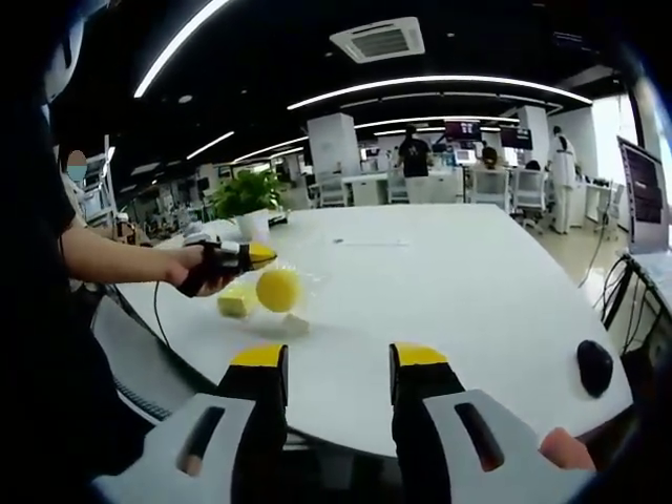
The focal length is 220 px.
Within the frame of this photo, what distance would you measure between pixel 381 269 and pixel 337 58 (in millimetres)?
3585

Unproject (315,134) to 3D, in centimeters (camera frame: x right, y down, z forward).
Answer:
(-60.5, -305.6, 542.8)

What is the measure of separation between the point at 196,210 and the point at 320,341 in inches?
235.89

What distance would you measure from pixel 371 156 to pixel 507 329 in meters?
6.047

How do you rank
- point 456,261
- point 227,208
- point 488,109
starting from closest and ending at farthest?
point 456,261 → point 227,208 → point 488,109

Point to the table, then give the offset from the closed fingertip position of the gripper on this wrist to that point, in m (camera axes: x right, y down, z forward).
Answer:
(452,284), offset (0.226, 0.020, 0.287)

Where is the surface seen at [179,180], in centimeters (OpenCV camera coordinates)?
(-448.4, -191.9, 487.6)

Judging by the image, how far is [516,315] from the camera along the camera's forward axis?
0.909ft

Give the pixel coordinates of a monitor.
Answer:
[645, 194]

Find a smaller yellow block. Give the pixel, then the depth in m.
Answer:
(237, 306), 0.420 m

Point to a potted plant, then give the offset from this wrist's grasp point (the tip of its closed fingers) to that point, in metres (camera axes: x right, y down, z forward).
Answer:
(251, 194), offset (-0.381, -0.283, 0.753)

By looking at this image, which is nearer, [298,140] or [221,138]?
[221,138]

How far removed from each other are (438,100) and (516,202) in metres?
3.998

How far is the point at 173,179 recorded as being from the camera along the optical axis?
474.2cm

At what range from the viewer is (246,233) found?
0.971 m

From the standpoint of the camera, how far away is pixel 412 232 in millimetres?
745

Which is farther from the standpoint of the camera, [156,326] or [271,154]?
[271,154]

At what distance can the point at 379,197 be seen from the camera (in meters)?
3.330

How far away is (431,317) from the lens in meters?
0.339

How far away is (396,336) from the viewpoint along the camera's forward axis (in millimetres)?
317

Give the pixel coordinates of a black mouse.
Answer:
[594, 365]

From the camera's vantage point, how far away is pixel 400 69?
2886mm

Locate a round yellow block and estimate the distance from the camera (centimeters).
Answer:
[278, 290], 34.9 centimeters
